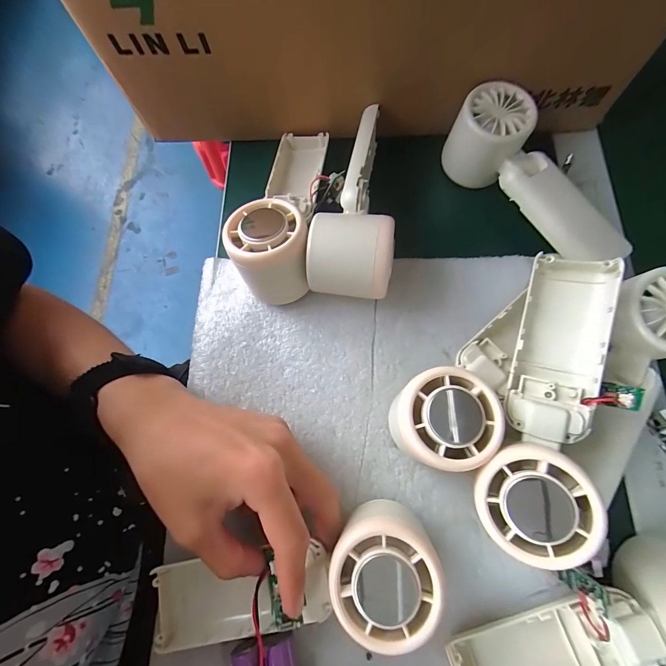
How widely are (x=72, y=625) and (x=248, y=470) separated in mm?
158

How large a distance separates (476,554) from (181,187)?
134.0cm

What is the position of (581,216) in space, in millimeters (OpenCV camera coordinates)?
(195, -92, 262)

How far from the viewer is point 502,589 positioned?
202 millimetres

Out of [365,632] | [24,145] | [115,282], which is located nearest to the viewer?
[365,632]

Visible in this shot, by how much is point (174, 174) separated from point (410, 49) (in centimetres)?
116.5

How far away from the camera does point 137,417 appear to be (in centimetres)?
18.8

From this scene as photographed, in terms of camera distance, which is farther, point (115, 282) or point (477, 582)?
point (115, 282)

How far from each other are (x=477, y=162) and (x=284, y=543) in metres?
0.29

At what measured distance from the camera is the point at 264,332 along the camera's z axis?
25.4 centimetres

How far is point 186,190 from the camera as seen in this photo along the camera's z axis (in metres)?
1.20

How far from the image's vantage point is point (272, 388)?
9.58 inches

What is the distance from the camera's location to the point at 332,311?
25.4 centimetres

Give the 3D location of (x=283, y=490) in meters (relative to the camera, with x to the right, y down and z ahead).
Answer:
(-0.024, 0.077, 0.164)

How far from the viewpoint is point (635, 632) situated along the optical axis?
0.572 ft

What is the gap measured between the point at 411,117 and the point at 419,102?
14mm

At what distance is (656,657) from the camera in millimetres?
171

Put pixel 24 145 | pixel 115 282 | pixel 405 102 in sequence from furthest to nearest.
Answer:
pixel 24 145, pixel 115 282, pixel 405 102

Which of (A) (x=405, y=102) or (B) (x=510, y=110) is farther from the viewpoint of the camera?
(A) (x=405, y=102)

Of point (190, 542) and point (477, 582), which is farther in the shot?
point (477, 582)

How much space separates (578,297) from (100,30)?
0.35m

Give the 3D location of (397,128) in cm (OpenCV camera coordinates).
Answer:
(5.9, -18.6, 30.5)

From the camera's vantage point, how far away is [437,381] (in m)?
0.19
